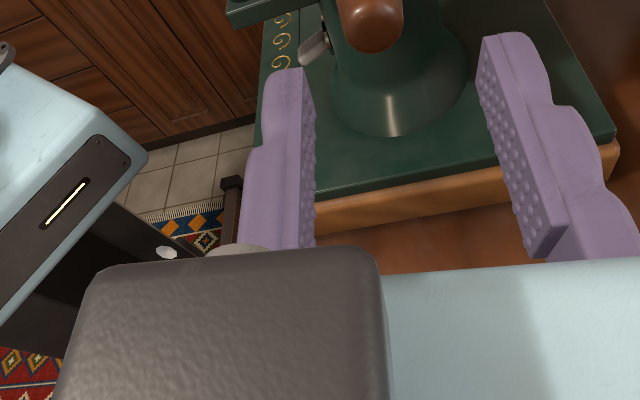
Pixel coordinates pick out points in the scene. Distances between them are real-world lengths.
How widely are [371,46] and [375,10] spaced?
1.2 centimetres

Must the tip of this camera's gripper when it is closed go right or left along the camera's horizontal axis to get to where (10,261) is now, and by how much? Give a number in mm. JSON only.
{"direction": "left", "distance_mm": 257}

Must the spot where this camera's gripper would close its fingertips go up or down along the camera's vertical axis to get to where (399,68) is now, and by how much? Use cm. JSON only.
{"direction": "up", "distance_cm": 4.2}

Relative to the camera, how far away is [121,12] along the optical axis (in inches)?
43.06

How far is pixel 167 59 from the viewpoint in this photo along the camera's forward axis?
1.22 meters

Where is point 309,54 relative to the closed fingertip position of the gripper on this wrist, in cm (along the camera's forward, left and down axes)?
(13.7, 0.4, -6.0)

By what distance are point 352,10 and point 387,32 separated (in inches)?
0.49

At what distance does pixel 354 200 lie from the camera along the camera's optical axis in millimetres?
250

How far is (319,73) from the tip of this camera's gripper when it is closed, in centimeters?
19.9

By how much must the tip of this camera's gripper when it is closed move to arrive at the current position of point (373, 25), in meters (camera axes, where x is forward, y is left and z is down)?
(0.004, -0.018, -0.019)

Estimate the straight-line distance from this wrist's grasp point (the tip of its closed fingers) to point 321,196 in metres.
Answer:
0.14

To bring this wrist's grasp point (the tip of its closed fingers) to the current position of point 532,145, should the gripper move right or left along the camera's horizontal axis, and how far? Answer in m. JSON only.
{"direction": "right", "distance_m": 0.046}

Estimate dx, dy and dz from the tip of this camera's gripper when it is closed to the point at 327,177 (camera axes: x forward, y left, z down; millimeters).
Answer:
(135, -7, 18)

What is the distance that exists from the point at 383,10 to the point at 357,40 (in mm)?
12

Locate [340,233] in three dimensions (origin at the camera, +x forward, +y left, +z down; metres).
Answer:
(0.284, -0.015, 0.024)

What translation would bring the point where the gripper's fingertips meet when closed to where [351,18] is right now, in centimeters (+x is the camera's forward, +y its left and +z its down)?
(0.3, -1.2, -2.1)

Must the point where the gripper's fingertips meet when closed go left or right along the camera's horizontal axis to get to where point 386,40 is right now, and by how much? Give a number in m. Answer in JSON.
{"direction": "right", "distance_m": 0.023}

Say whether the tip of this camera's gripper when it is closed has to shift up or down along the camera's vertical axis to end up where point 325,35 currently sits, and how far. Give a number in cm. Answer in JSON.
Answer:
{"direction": "up", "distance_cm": 6.6}

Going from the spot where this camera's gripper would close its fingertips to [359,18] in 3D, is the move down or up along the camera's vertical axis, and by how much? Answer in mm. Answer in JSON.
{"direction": "up", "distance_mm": 21}

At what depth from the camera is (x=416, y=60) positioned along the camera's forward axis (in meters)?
0.22
